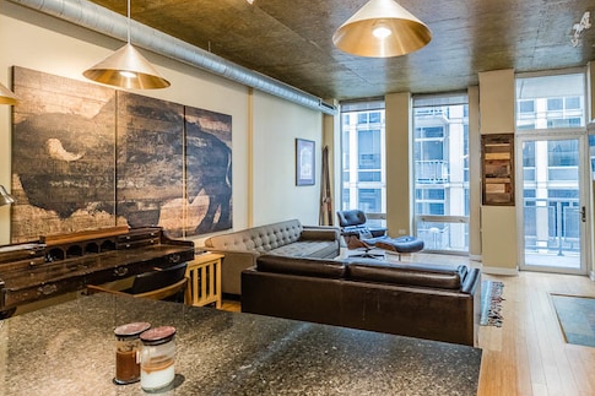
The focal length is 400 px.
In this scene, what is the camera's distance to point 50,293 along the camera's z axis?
274 centimetres

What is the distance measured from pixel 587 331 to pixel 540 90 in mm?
3965

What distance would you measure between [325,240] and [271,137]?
194cm

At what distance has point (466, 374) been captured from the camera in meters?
1.21

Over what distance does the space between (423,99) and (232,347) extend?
23.1 feet

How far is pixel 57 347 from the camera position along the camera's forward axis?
1472 millimetres

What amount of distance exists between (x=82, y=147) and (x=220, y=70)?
1.90 m

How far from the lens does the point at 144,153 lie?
14.2 ft

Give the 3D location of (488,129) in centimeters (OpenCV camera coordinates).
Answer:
(302, -108, 609)

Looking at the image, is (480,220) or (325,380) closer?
(325,380)

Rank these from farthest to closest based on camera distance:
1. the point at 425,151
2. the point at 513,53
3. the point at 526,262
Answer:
the point at 425,151
the point at 526,262
the point at 513,53

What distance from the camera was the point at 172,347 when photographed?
120cm

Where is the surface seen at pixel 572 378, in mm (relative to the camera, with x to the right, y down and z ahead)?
(2067, 1356, 2855)

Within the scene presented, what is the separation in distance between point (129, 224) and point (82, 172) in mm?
716

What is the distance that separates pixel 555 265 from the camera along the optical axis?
6090 mm

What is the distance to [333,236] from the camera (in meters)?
6.67

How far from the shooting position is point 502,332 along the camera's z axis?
3.77 metres

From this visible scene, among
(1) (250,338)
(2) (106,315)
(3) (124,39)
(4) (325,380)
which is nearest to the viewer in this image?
(4) (325,380)

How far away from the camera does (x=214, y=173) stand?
5.29m

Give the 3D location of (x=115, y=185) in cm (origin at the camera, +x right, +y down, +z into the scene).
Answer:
(-178, -12, 404)

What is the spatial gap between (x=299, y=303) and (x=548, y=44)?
4.42 m

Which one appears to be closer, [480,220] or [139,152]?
[139,152]
